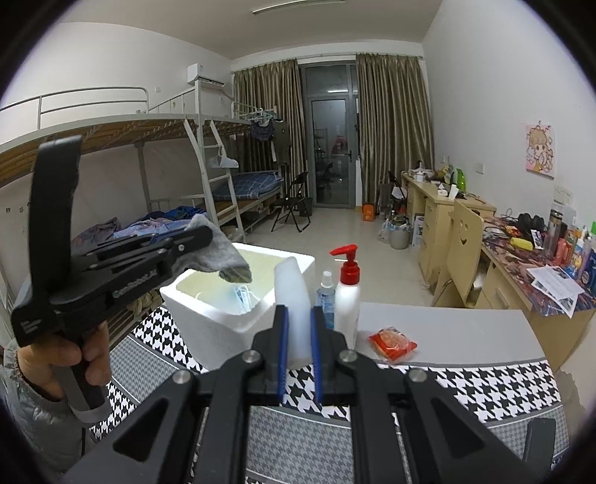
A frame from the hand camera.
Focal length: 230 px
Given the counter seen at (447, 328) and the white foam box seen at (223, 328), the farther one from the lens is the counter.
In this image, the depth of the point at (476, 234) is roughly 76 centimeters.
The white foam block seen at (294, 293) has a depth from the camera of 13 centimeters.
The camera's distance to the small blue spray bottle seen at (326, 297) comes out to 38 centimeters.
